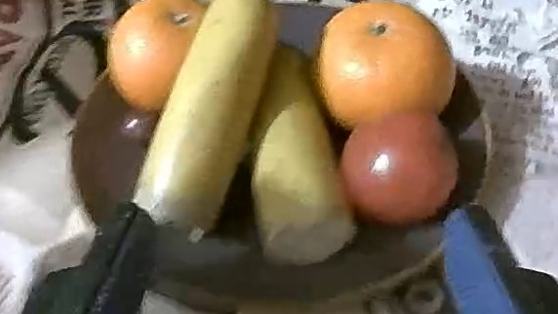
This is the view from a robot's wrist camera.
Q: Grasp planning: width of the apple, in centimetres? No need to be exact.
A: about 5 cm
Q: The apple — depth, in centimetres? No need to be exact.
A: about 23 cm
